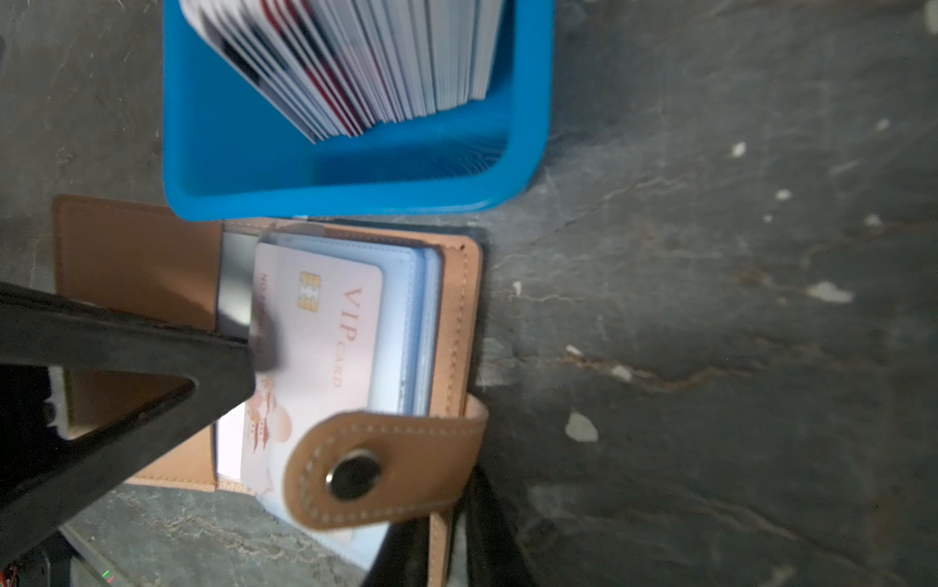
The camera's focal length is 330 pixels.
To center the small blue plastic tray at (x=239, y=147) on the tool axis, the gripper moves 6.1 centimetres left and 8.1 centimetres up.
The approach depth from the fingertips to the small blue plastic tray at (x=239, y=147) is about 3.7 centimetres.
